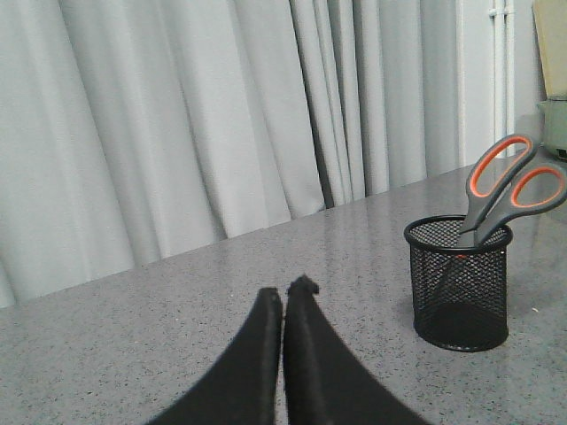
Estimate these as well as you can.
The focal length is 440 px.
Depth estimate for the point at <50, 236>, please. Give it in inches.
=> 23.0 inches
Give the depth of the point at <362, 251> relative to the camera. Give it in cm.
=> 61.7 centimetres
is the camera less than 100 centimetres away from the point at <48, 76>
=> yes
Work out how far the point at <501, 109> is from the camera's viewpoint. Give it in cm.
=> 106.2 centimetres
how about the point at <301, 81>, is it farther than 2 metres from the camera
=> no
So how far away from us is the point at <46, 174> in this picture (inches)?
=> 22.2 inches
